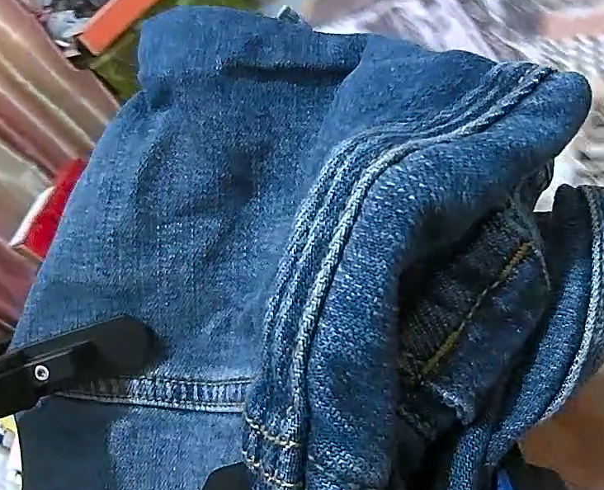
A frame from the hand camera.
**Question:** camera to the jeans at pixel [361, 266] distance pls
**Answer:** 71 mm.

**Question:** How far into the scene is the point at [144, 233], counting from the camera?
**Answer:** 167 mm.

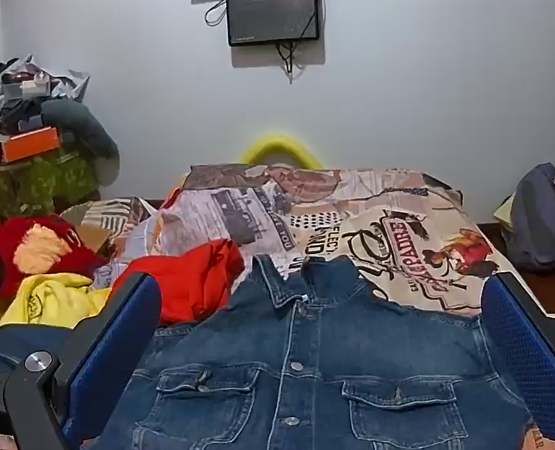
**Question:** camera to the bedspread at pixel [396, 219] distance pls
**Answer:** 860 mm.

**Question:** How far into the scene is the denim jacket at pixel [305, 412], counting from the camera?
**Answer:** 405 mm.

